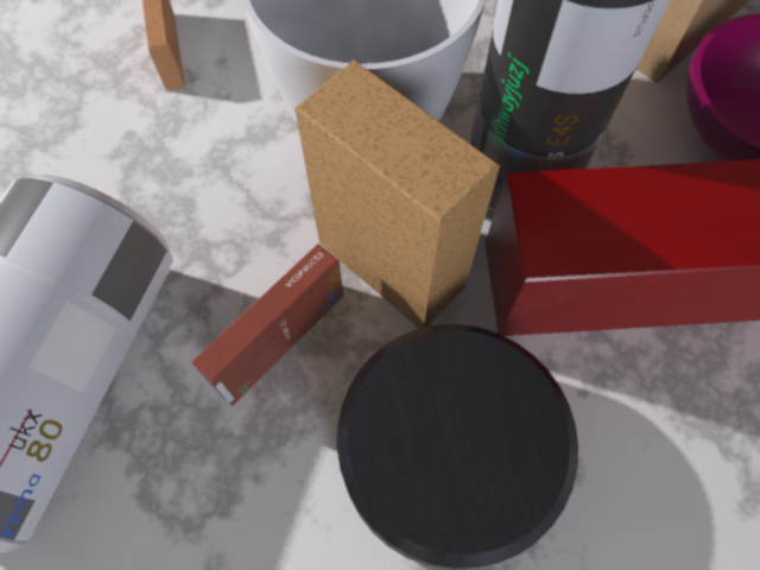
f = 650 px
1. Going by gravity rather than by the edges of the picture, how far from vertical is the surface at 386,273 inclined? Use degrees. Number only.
0
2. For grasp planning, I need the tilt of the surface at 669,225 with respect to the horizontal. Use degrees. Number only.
0
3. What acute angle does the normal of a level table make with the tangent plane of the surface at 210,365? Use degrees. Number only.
90
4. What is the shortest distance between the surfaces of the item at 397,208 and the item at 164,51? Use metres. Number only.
0.115
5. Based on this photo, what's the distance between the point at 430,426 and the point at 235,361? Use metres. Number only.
0.074
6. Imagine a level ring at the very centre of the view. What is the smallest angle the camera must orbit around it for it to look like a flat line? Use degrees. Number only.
66
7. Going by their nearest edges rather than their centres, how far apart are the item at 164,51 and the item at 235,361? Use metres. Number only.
0.133
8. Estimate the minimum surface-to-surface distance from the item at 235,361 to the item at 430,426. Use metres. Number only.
0.034
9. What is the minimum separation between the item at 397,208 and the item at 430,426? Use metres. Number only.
0.009
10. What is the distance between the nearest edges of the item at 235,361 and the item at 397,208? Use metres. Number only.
0.011
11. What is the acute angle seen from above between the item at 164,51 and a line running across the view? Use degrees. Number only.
76
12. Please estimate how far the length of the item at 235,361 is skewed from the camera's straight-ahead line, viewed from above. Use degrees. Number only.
42
